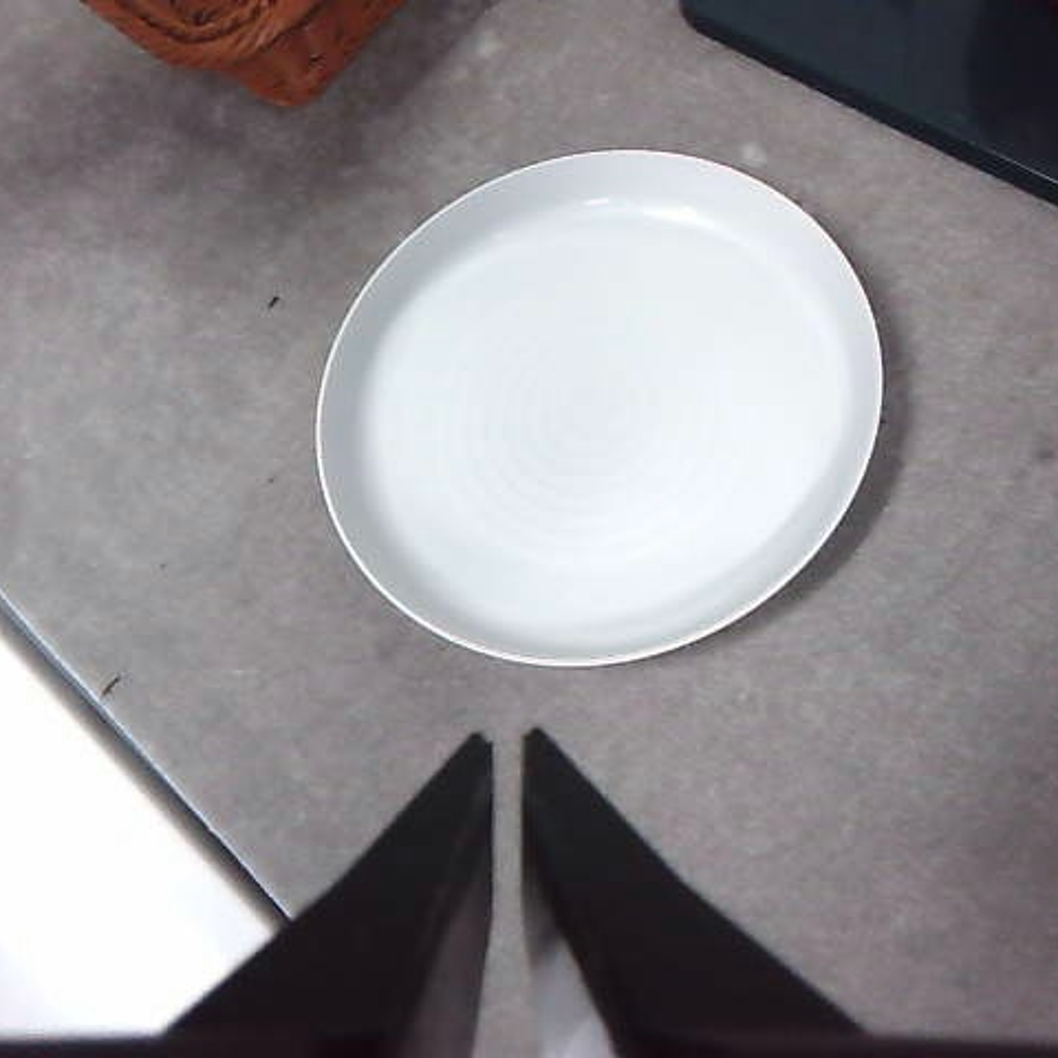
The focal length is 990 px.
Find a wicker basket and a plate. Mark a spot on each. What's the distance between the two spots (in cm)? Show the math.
Wicker basket: at (281, 45), depth ≈ 38.5 cm
Plate: at (600, 397), depth ≈ 33.8 cm
Offset in the image plane ≈ 18.5 cm
Depth offset = 38.5 - 33.8 = 4.7 cm
Total distance = sqrt(offset in the image plane^2 + depth offset^2) = sqrt(18.5^2 + 4.7^2) = 19.1 cm
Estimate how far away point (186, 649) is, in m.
0.350
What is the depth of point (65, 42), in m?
0.479
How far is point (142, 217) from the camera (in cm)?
42.6
